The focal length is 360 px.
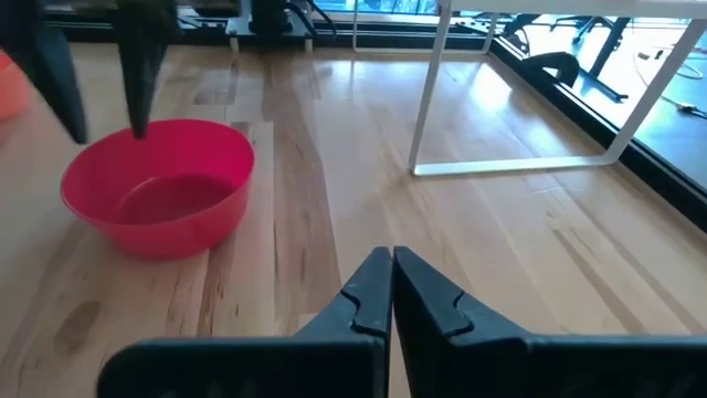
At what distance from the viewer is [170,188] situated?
0.29 metres

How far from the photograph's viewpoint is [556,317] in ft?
0.77

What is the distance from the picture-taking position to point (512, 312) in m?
0.23

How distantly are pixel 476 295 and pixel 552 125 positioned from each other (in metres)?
0.29

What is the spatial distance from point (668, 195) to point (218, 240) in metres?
0.40

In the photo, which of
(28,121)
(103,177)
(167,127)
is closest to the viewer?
(103,177)

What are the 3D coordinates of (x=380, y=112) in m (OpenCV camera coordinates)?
(0.023, -0.104, 0.419)

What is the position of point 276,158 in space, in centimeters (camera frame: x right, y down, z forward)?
(-7.7, -4.0, 33.8)

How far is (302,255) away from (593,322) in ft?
0.65

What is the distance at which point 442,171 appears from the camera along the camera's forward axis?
34.0 centimetres

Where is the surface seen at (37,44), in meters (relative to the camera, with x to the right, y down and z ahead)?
(-0.187, -0.091, 0.209)

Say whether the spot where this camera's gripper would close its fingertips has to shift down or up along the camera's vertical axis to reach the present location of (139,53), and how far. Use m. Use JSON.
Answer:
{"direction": "up", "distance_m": 0.111}

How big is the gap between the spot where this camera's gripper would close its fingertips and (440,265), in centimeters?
15.9

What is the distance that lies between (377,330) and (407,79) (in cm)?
47.6

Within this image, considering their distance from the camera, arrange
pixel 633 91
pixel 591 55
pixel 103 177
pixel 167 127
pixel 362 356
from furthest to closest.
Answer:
pixel 591 55
pixel 633 91
pixel 167 127
pixel 103 177
pixel 362 356

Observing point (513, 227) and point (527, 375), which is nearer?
point (527, 375)

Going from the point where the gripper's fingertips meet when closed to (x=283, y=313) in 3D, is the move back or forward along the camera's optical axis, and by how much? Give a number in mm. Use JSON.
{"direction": "forward", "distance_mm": 114}

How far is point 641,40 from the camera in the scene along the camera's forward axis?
10.289ft

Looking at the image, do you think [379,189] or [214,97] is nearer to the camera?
[379,189]

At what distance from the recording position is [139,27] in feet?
0.70

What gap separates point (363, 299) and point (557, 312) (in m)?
0.22

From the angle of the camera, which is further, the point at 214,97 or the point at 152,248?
the point at 214,97

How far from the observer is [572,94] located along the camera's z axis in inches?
18.03

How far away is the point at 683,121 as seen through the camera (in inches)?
87.10

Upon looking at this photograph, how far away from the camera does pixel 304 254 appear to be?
257 mm

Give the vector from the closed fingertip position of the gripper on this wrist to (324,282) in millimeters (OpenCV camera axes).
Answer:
(-35, 35, 133)

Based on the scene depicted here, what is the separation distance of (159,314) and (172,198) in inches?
4.07
